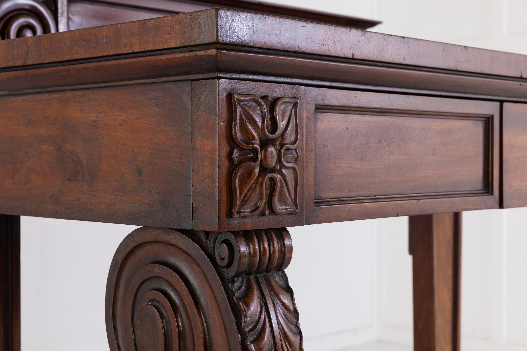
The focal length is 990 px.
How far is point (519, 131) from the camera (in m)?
1.42
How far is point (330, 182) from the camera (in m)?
1.12
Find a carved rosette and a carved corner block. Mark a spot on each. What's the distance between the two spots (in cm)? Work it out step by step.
Carved rosette: at (264, 155), depth ≈ 102.0 cm
Carved corner block: at (247, 155), depth ≈ 101.0 cm
Difference in the image plane ≈ 1.8 cm
Depth difference = 102.0 - 101.0 = 1.0 cm
Total distance = √(difference in the image plane² + depth difference²) = √(1.8² + 1.0²) = 2.1 cm
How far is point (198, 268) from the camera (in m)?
1.06
